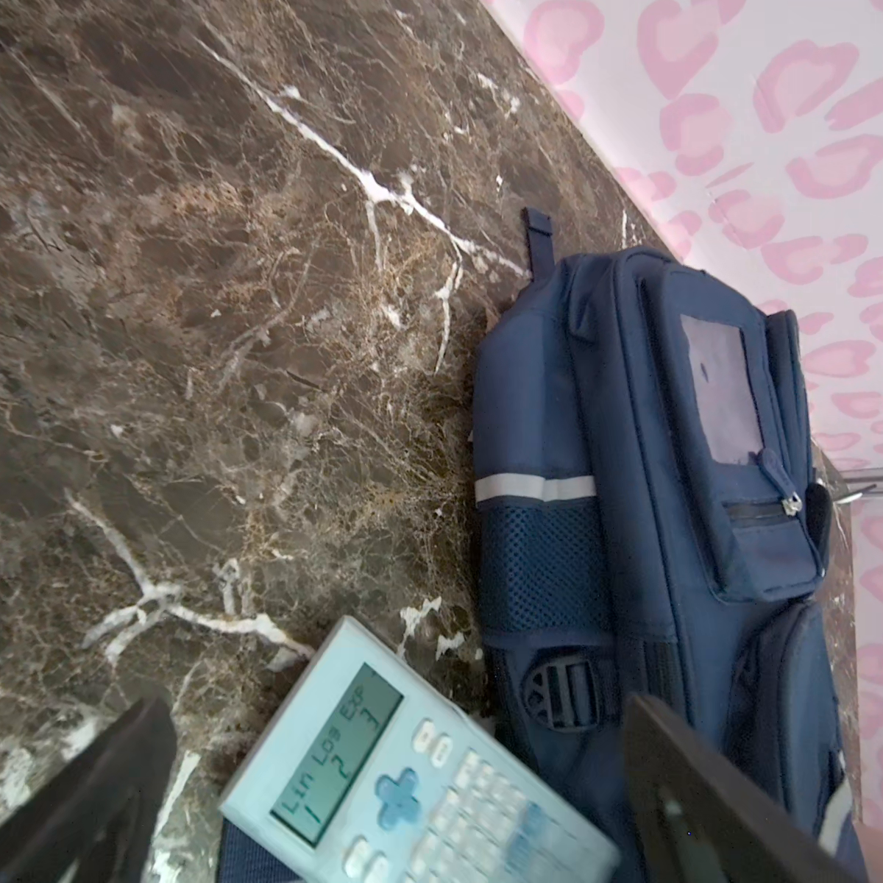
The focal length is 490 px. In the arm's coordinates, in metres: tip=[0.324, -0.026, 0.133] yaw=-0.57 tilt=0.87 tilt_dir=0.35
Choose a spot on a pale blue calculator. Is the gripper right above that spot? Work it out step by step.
Pale blue calculator: pixel (374, 789)
Spot straight below the gripper: (198, 634)
Offset right in the picture ~ 0.065 m
Offset up in the picture ~ -0.058 m
Picture right, in the arm's axes = (cos(yaw), sin(yaw)) = (cos(-0.57), sin(-0.57)) = (0.842, -0.540)
Picture up, in the arm's axes = (-sin(yaw), cos(yaw)) = (0.540, 0.842)
Move = offset right * picture right + offset up * picture up = 0.065 * (0.842, -0.540) + (-0.058) * (0.540, 0.842) = (0.023, -0.084) m
New position = tip + move = (0.324, -0.026) + (0.023, -0.084) = (0.347, -0.110) m
Length of the move = sqrt(0.023**2 + (-0.084)**2) = 0.087 m
Lined up (within 0.02 m)? 0.087 >= 0.02, so no
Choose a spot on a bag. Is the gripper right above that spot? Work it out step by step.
Bag: pixel (658, 516)
Spot straight below the gripper: (198, 634)
Offset right in the picture ~ 0.180 m
Offset up in the picture ~ 0.044 m
Picture right, in the arm's axes = (cos(yaw), sin(yaw)) = (cos(-0.57), sin(-0.57)) = (0.842, -0.540)
Picture up, in the arm's axes = (-sin(yaw), cos(yaw)) = (0.540, 0.842)
Move = offset right * picture right + offset up * picture up = 0.180 * (0.842, -0.540) + 0.044 * (0.540, 0.842) = (0.175, -0.060) m
New position = tip + move = (0.324, -0.026) + (0.175, -0.060) = (0.499, -0.086) m
Length of the move = sqrt(0.175**2 + (-0.060)**2) = 0.185 m
Lined up (within 0.02 m)? 0.185 >= 0.02, so no
